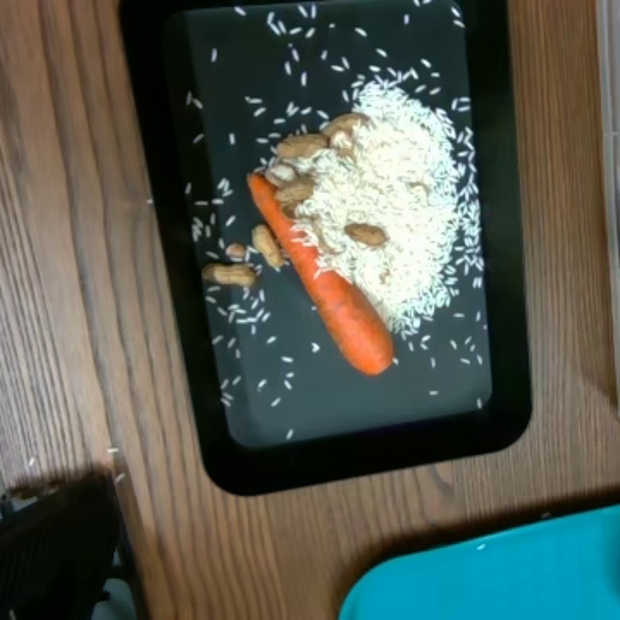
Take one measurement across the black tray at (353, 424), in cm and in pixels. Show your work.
Real size: about 20.5 cm
Edges: (164, 249), (519, 224)
Apparent size = sqrt((519 - 164)^2 + (249 - 224)^2) = 356 px
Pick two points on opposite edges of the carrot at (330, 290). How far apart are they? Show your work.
Real size: about 12.8 cm
Edges: (253, 174), (383, 369)
Apparent size = sqrt((383 - 253)^2 + (369 - 174)^2) = 234 px
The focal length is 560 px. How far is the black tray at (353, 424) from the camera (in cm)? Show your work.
Depth = focal length * real size / apparent size = 560 * 20.5 / 356 = 32.2 cm
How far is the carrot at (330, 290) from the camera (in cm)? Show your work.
Depth = focal length * real size / apparent size = 560 * 12.8 / 234 = 30.6 cm
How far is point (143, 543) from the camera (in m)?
0.337
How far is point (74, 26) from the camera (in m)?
0.280
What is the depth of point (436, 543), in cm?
37.3
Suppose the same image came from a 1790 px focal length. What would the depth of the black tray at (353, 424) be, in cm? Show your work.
Depth = focal length * real size / apparent size = 1790 * 20.5 / 356 = 103.1 cm
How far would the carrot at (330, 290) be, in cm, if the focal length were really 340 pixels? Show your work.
Depth = focal length * real size / apparent size = 340 * 12.8 / 234 = 18.6 cm
